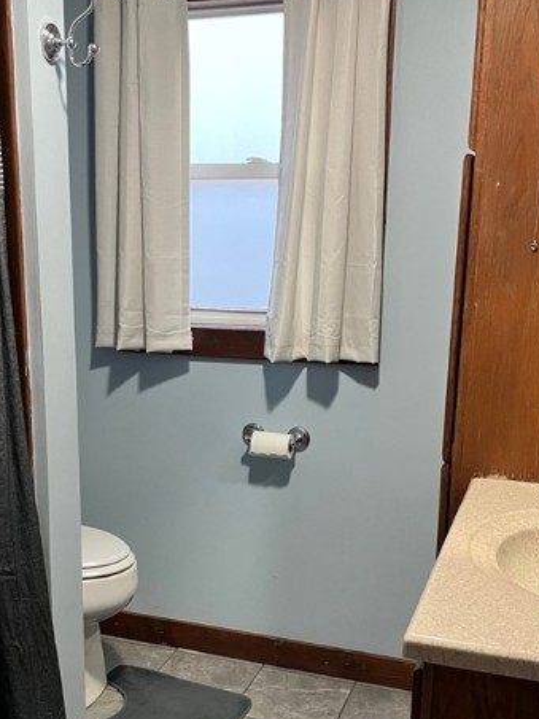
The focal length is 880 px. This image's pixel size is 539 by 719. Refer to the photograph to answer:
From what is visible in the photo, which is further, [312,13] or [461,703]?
[312,13]

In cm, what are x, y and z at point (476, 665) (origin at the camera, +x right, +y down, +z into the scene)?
(26, 38, 109)

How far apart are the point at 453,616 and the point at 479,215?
0.85 meters

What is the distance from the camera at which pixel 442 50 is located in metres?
2.46

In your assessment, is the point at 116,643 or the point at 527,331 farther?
the point at 116,643

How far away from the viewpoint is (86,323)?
2.93 metres

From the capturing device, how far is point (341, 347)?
2.59 m

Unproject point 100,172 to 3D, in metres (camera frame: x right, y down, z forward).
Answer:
(-0.51, -0.56, 2.71)

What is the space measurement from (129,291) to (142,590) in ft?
3.40

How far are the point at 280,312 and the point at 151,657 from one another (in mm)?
1241

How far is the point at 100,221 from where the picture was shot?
274cm

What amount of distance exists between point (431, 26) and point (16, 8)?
46.4 inches

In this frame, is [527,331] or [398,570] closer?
[527,331]

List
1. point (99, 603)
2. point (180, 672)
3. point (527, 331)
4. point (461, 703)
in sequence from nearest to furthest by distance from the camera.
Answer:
point (461, 703) → point (527, 331) → point (99, 603) → point (180, 672)

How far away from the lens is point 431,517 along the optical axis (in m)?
2.61

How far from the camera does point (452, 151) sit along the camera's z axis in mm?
2486

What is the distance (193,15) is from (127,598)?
5.68ft

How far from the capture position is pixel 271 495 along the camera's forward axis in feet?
9.10

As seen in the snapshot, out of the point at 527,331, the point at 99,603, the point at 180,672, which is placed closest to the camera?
the point at 527,331

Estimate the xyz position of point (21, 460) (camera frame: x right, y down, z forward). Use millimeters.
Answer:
(-510, 208, 1784)

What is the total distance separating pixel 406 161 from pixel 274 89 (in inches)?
18.4

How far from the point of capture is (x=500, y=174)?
1.73 m

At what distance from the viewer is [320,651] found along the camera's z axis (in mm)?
2771
